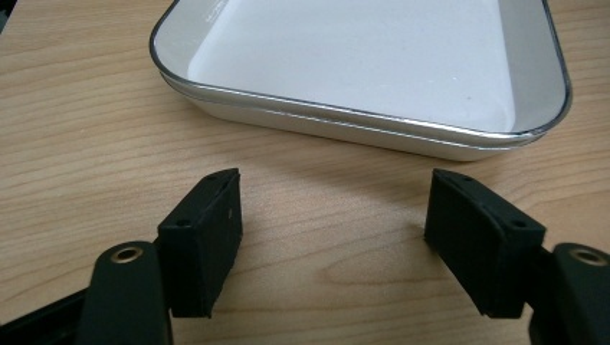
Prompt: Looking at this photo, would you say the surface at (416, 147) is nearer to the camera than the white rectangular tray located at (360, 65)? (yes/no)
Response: Yes.

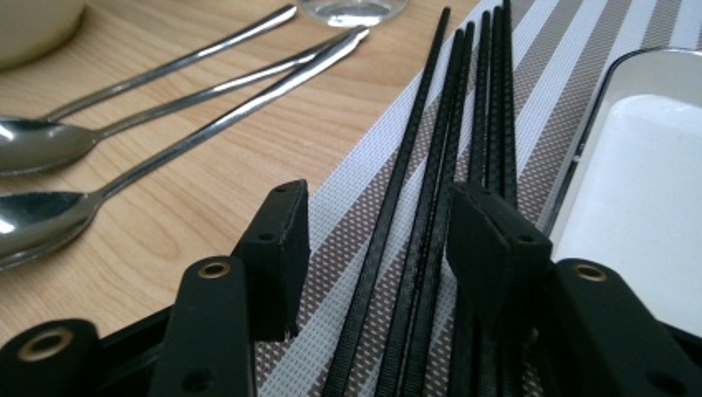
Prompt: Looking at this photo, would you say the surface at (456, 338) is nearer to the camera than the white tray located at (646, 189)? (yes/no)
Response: Yes.

